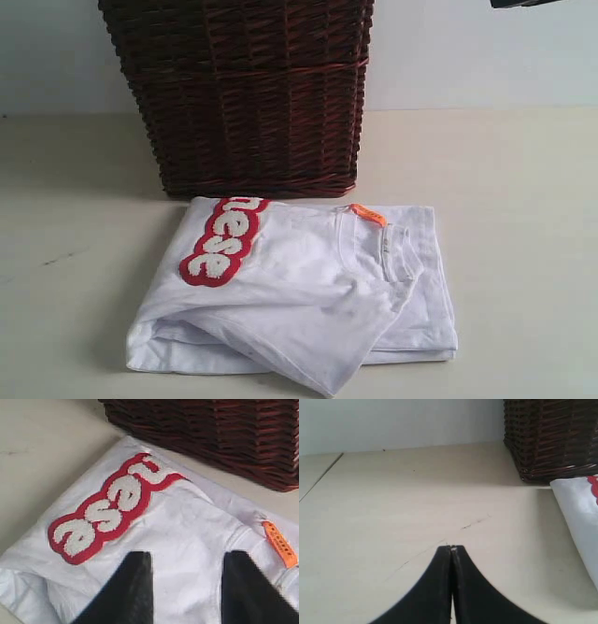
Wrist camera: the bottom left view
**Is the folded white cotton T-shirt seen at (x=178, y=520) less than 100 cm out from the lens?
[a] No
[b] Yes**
b

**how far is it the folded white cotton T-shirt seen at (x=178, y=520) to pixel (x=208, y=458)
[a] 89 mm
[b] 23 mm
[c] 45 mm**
a

